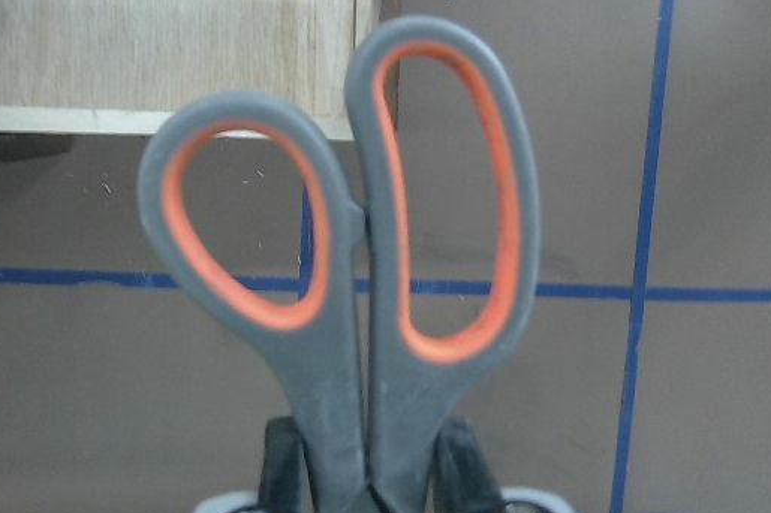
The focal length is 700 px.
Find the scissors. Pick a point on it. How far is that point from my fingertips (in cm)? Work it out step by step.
Where the fingertips would meet: at (367, 463), depth ≈ 16.0 cm
Scissors: at (367, 450), depth ≈ 15.1 cm
Forward = object depth - fingertip depth = 15.1 - 16.0 = -0.9 cm
Right of the fingertips ≈ -0.1 cm
Down from the fingertips ≈ -0.6 cm
Straight-line distance = sqrt(forward^2 + right^2 + down^2) = sqrt((-0.9)^2 + (-0.1)^2 + (-0.6)^2) = 1.1 cm
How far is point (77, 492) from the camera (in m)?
0.467
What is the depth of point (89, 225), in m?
0.447
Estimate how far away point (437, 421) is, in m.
0.148
